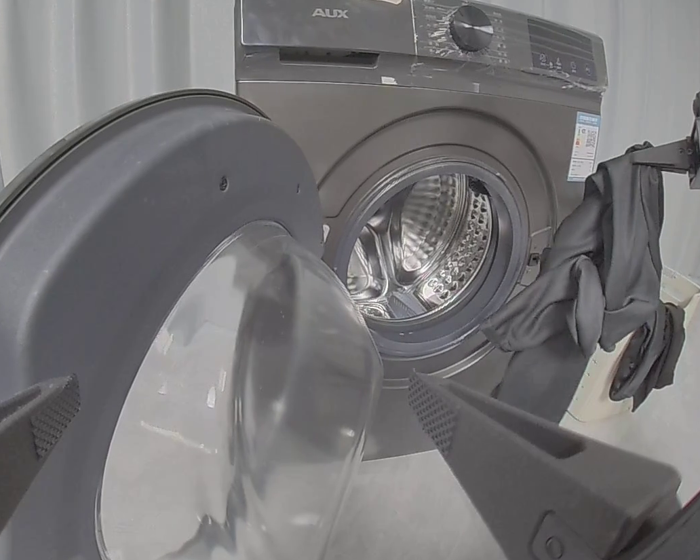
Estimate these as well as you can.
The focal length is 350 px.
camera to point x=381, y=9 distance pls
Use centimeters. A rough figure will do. Roughly 35 cm from the viewpoint.
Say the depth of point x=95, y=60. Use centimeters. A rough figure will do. I'd say 56 cm.
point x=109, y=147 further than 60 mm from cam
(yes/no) yes
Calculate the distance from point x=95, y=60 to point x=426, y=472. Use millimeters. ~1200 mm
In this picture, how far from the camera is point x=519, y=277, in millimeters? Depth: 625 mm.
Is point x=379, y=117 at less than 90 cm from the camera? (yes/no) yes
